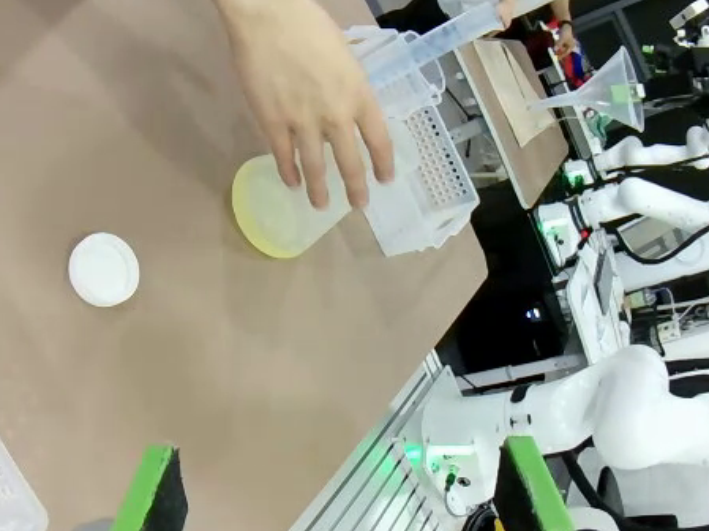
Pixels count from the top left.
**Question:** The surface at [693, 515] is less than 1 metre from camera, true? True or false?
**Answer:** False.

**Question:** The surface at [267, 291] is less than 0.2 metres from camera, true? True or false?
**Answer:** False.

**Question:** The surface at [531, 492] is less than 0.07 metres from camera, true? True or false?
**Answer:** False.

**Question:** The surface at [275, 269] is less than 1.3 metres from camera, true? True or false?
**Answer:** True.

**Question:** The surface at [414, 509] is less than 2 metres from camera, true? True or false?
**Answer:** True.

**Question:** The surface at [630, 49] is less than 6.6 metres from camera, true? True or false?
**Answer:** True.

